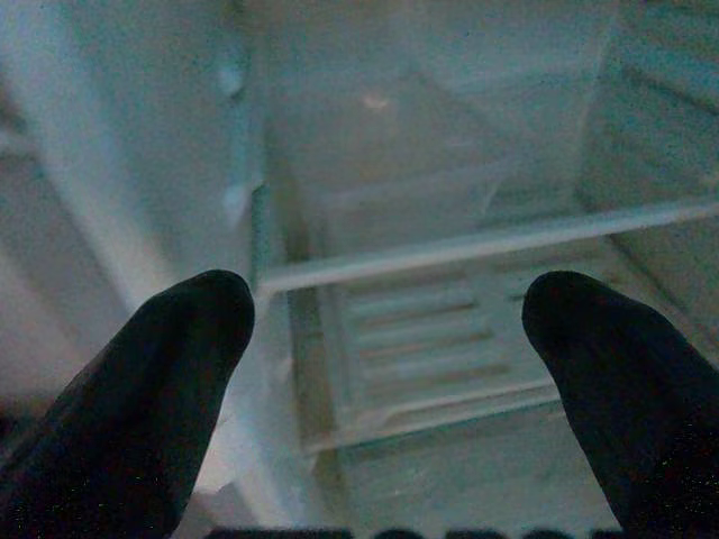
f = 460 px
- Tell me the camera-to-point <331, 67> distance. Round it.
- 14 inches
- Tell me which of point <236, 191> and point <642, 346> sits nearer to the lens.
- Point <642, 346>
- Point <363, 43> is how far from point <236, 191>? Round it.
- 8 inches
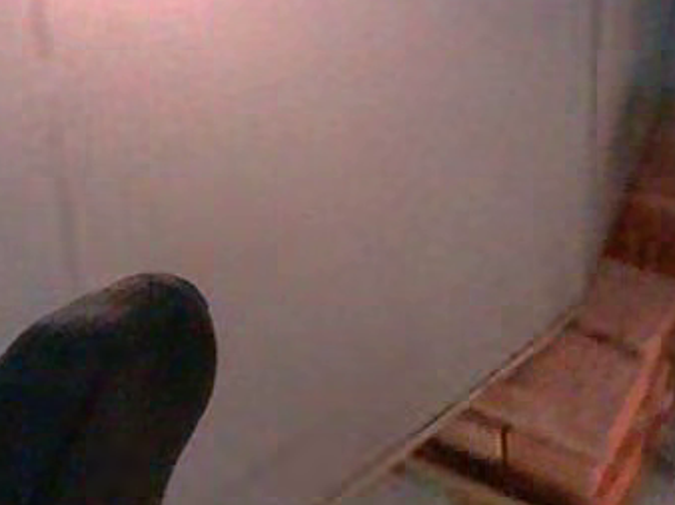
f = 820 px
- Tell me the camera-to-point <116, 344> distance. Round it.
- 3 inches
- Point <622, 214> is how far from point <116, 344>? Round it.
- 33 inches
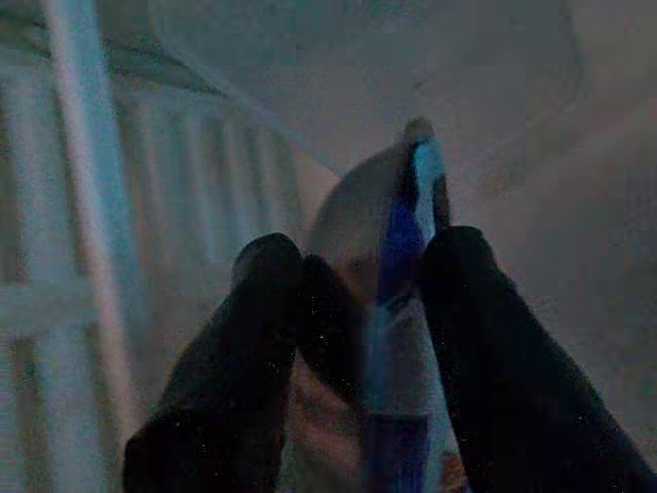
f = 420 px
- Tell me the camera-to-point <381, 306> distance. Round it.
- 3 inches
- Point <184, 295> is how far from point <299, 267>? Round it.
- 6 inches
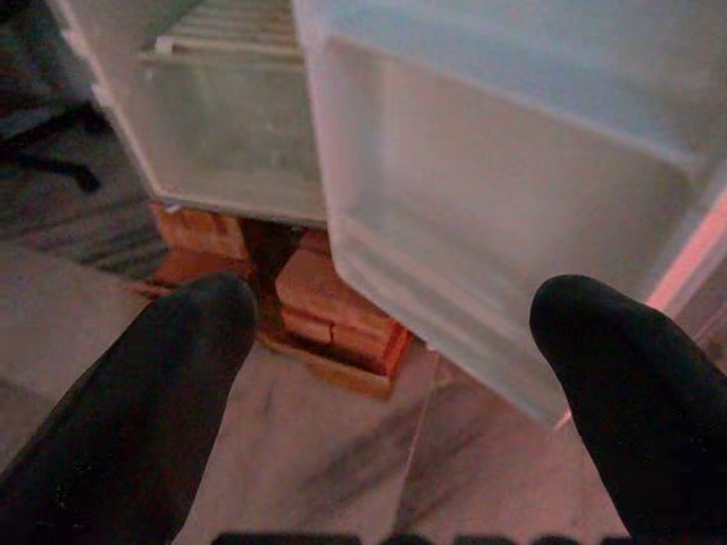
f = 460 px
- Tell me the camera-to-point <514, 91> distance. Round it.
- 13 inches
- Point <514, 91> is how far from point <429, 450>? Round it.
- 24 inches
